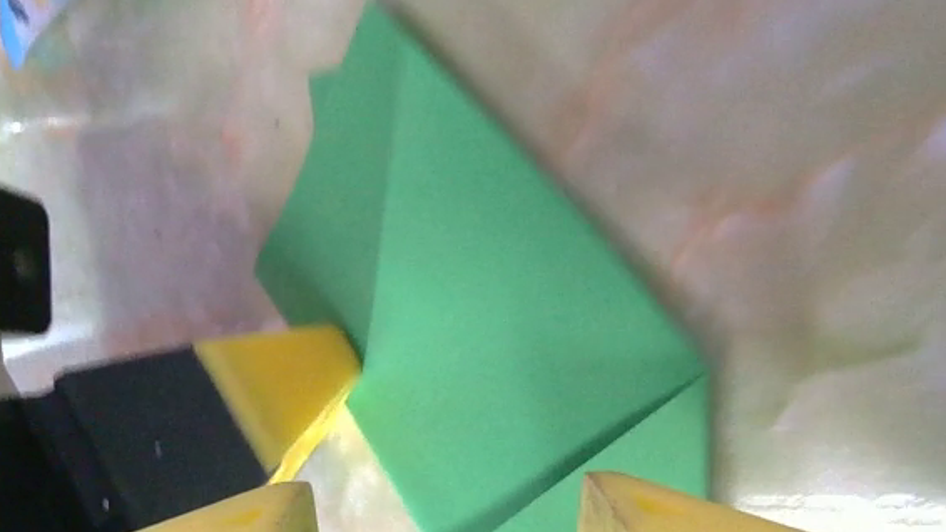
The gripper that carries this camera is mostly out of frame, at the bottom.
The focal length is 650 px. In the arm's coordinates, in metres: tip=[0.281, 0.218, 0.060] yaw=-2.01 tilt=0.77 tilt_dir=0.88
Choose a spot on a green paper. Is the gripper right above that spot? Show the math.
Green paper: pixel (517, 343)
Spot straight below the gripper: (612, 390)
Error right in the picture: about -0.022 m
Error up in the picture: about 0.004 m
Picture right, in the arm's axes = (cos(yaw), sin(yaw)) = (cos(-2.01), sin(-2.01)) = (-0.425, -0.905)
Picture up, in the arm's axes = (-sin(yaw), cos(yaw)) = (0.905, -0.425)
Move = error right * picture right + error up * picture up = -0.022 * (-0.425, -0.905) + 0.004 * (0.905, -0.425) = (0.013, 0.018) m
Target = tip + move = (0.281, 0.218) + (0.013, 0.018) = (0.294, 0.236) m
Length of the move = sqrt(0.013^2 + 0.018^2) = 0.022 m
Lined up (within 0.02 m)? 0.022 >= 0.02, so no
